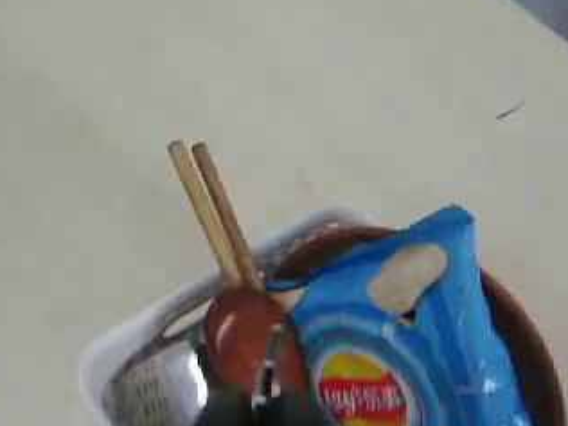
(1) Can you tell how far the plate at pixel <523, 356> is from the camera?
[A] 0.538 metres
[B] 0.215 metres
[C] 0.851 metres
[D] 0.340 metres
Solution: [D]
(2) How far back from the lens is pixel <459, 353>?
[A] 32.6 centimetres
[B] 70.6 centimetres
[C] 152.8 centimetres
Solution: [A]
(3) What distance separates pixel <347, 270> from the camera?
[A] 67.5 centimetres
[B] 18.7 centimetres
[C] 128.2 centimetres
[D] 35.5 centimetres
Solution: [D]
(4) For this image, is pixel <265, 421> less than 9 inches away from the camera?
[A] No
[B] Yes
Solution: [B]
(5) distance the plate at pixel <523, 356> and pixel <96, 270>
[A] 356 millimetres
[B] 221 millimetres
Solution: [B]
